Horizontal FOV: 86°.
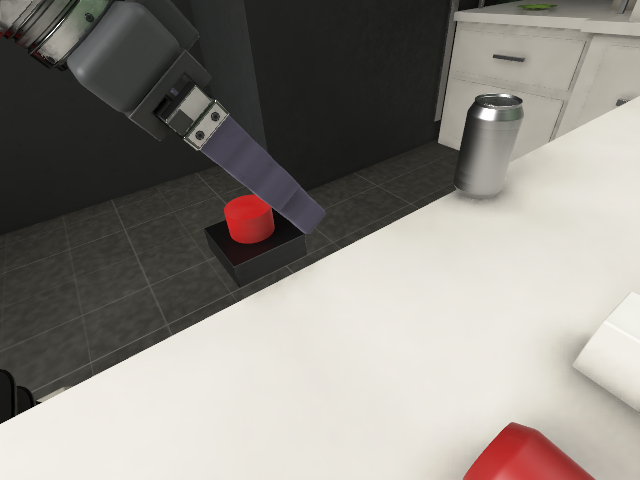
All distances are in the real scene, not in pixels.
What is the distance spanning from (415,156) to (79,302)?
2.33m

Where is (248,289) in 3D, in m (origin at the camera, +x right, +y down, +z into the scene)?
(-0.338, 0.234, 1.629)

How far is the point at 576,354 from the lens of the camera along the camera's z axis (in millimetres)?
293

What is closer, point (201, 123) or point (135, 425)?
point (201, 123)

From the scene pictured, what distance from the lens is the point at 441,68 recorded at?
2.48m

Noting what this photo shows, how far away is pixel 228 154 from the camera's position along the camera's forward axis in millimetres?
201

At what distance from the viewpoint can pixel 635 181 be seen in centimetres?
50.4

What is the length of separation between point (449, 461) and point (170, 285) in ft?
5.45

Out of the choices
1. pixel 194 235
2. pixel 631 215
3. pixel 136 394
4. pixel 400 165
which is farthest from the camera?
pixel 400 165

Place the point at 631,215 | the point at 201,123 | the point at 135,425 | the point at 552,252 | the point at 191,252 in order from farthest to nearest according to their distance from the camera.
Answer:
the point at 191,252
the point at 631,215
the point at 552,252
the point at 135,425
the point at 201,123

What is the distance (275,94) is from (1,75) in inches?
55.61

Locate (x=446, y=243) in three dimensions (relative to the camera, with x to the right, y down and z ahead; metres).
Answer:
(0.153, 0.004, 0.418)

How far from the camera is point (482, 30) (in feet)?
7.19

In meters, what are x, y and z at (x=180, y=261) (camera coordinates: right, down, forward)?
(-0.736, 0.113, 1.818)

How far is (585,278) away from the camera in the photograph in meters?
0.36

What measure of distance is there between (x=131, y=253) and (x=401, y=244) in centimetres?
186.3

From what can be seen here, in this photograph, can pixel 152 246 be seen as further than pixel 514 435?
Yes

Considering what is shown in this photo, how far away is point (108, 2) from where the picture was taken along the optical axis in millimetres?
180

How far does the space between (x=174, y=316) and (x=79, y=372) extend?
38.6 centimetres

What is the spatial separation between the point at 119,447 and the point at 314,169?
2104mm

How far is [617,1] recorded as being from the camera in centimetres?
189.4

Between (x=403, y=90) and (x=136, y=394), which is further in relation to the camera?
(x=403, y=90)

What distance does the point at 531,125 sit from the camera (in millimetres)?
2166
